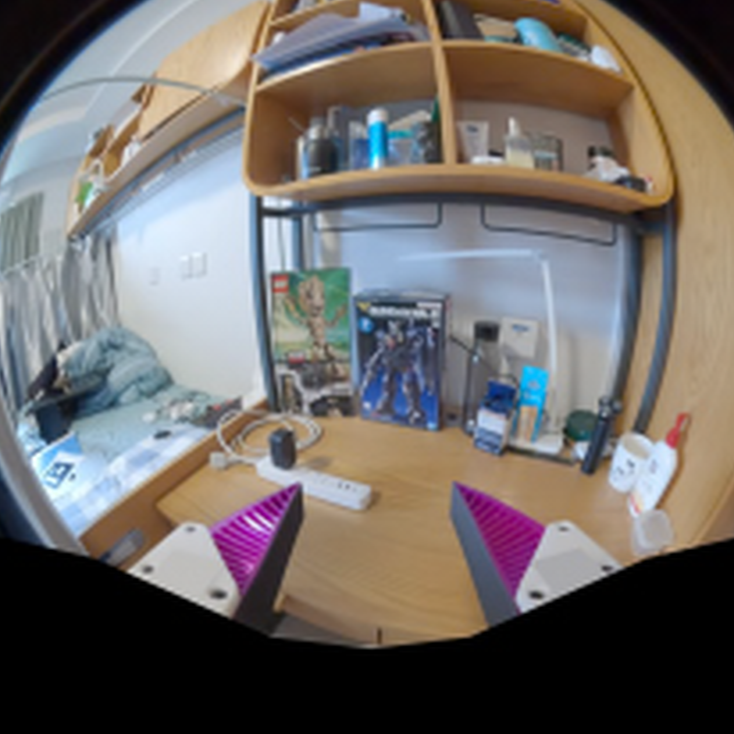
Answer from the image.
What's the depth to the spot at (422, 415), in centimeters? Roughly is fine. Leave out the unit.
69
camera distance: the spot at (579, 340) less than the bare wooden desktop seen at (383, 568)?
no
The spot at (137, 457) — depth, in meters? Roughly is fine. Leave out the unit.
0.62
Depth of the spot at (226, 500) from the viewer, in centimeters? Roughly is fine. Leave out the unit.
48
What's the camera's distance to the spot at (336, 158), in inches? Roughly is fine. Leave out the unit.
20
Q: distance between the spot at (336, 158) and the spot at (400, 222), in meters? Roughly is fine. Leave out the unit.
0.26
